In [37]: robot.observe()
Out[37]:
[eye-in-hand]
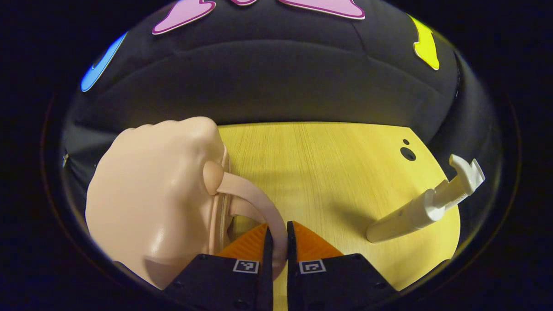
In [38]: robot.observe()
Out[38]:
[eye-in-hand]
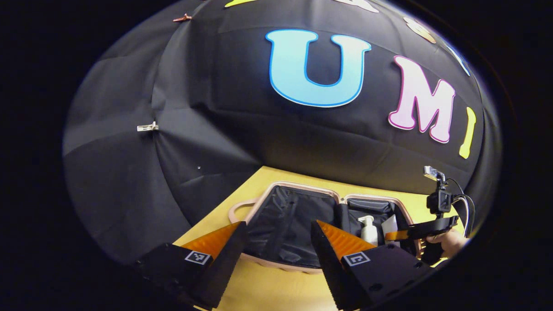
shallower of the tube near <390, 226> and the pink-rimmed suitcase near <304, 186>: The tube
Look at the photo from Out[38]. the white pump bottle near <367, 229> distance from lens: 279 millimeters
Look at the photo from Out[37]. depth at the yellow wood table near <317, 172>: 282 millimeters
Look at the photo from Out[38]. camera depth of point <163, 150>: 476 millimeters
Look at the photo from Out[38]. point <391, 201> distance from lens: 376 millimeters
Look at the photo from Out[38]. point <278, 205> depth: 403 millimeters
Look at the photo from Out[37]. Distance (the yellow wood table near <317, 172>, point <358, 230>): 150 millimeters
